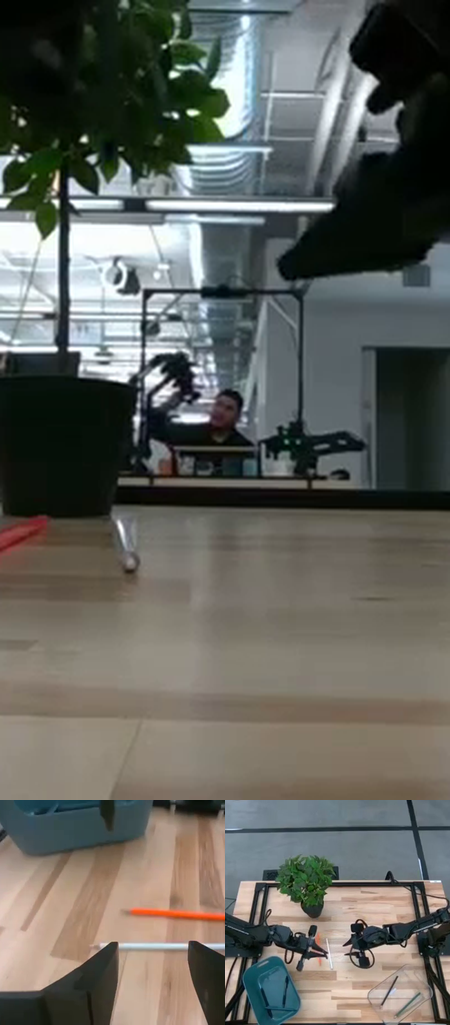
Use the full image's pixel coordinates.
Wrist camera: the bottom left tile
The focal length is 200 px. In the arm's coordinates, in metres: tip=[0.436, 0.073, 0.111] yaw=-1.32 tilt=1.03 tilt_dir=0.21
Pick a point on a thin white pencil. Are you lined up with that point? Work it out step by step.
Thin white pencil: at (165, 947)
Spot straight below the gripper: (137, 1008)
Gap right in the image ≈ 0.035 m
Gap up in the image ≈ 0.071 m
Image right, in the arm's axes = (cos(yaw), sin(yaw)) = (cos(-1.32), sin(-1.32)) = (0.248, -0.969)
Image up, in the arm's axes = (-sin(yaw), cos(yaw)) = (0.969, 0.248)
Move = gap right × image right + gap up × image up = 0.035 × (0.248, -0.969) + 0.071 × (0.969, 0.248) = (0.077, -0.016) m
Goal = tip + move = (0.436, 0.073) + (0.077, -0.016) = (0.513, 0.057) m
Distance to move = √(0.077² + (-0.016)²) = 0.079 m
Lined up (within 0.02 m)? 0.079 ≥ 0.02, so no
